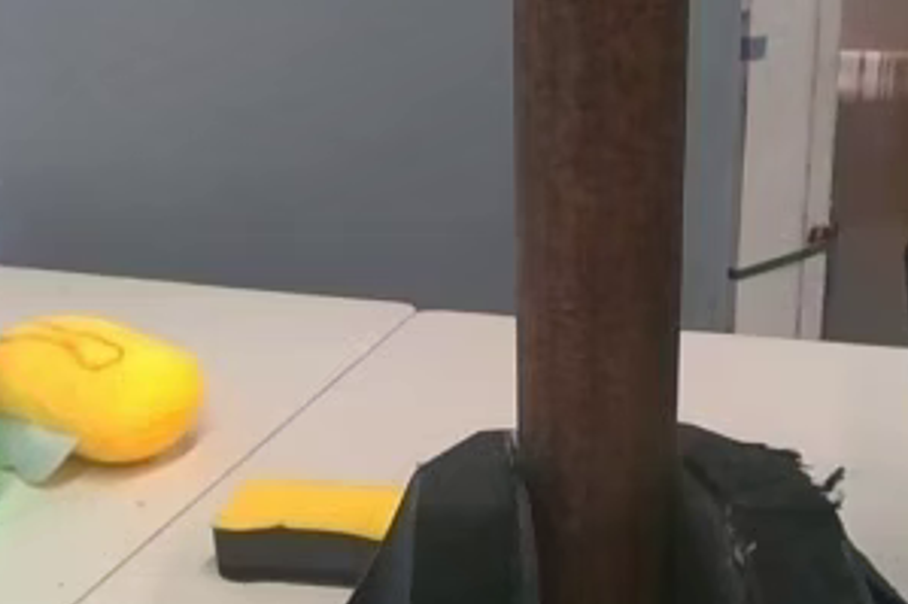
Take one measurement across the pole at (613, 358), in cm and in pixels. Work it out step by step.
Real span ≈ 1.1 cm
Endpoints: (520, 358), (675, 358)
Span in the image = 675 − 520 = 155 px
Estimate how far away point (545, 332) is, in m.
0.085
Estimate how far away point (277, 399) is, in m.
0.545
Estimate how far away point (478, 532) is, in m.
0.080
